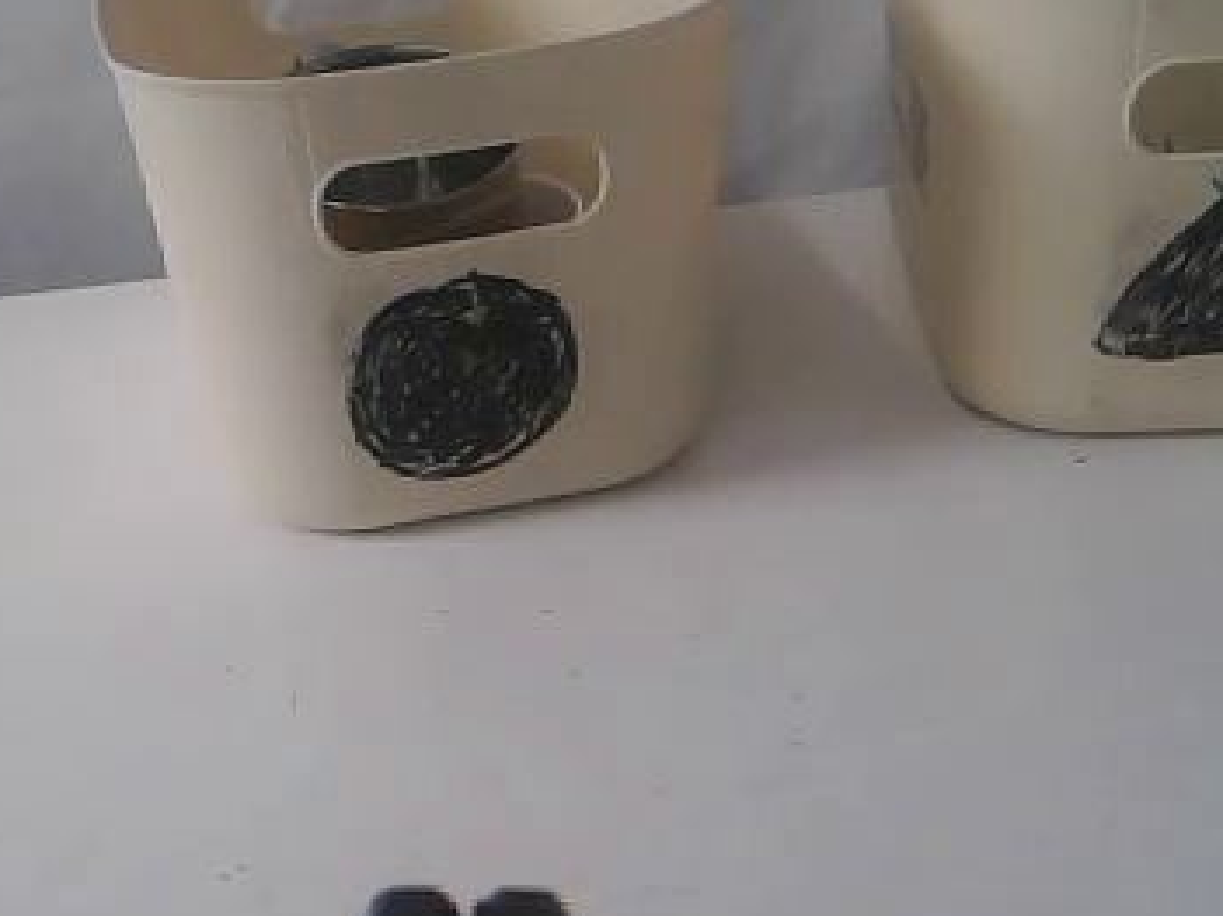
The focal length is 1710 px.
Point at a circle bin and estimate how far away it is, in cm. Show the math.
Pixel: (416, 370)
Opposite edges: (160, 233), (719, 152)
Size in the image = √((719 - 160)² + (233 - 152)²) = 565 px
True size ≈ 15.8 cm
Depth = focal length · true size / size in the image = 1710 · 15.8 / 565 = 47.8 cm
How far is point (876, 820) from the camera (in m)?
0.395
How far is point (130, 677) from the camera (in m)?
0.474
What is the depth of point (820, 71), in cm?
76.1
